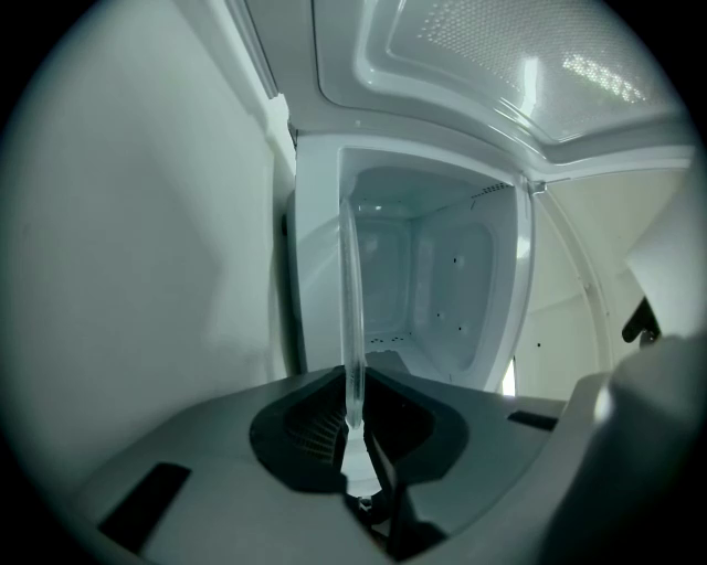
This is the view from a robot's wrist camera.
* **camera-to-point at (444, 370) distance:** 25cm.
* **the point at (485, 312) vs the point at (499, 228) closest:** The point at (499, 228).
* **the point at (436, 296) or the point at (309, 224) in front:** The point at (309, 224).
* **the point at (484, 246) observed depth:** 17cm.
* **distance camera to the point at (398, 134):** 9cm.
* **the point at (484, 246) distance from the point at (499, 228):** 3cm.
